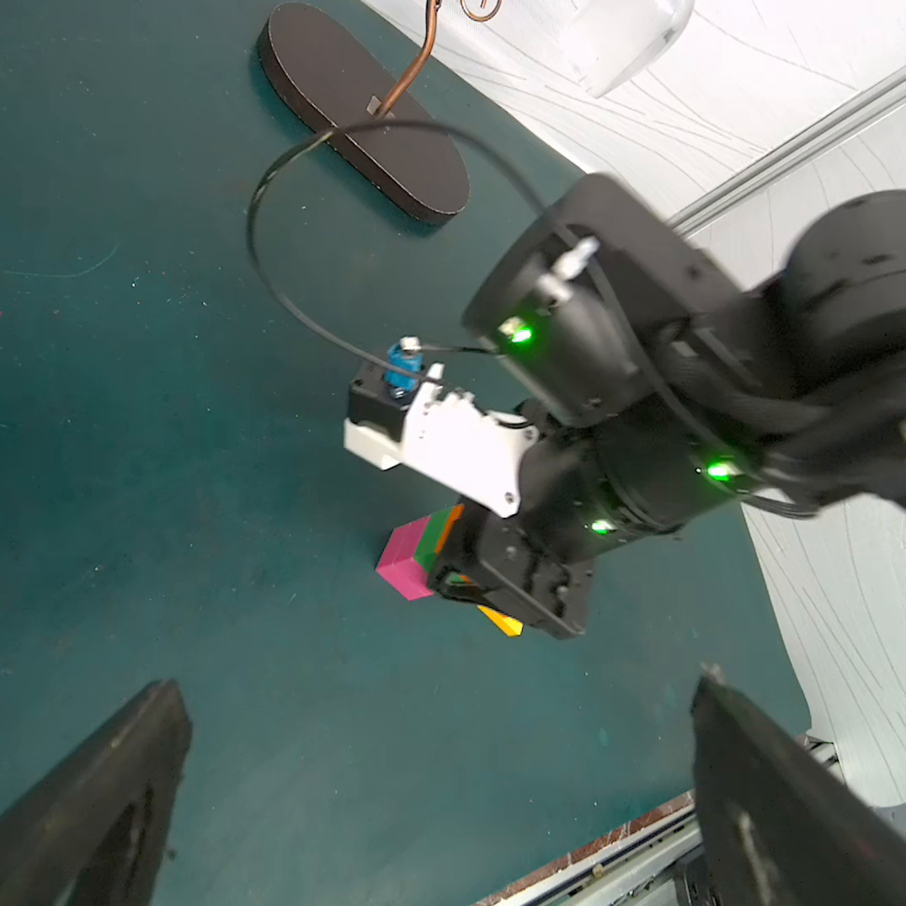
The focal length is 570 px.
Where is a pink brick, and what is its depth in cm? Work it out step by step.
Pixel: (399, 570)
Edge pixels: (402, 526), (406, 599)
Apparent size = sqrt((406 - 402)^2 + (599 - 526)^2) = 73 px
True size: about 4.2 cm
Depth = focal length * true size / apparent size = 570 * 4.2 / 73 = 32.8 cm
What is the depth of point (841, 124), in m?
0.779
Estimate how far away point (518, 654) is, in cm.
40.0
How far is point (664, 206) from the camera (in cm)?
92.1
